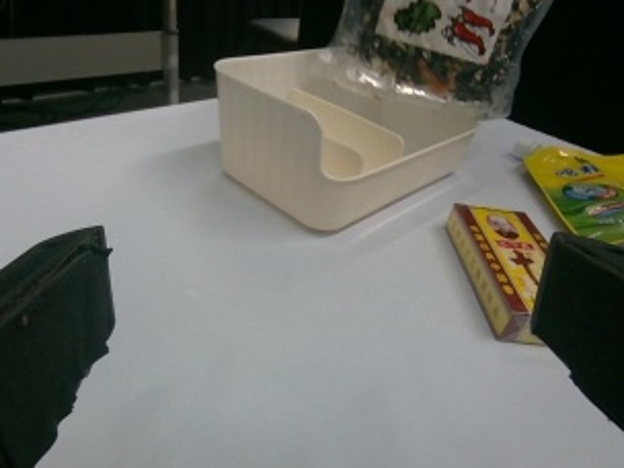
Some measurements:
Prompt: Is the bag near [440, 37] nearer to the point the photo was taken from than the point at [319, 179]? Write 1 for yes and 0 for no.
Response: 0

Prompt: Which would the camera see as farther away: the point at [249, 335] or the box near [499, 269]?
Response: box near [499, 269]

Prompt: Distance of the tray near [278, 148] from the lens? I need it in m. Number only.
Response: 0.312

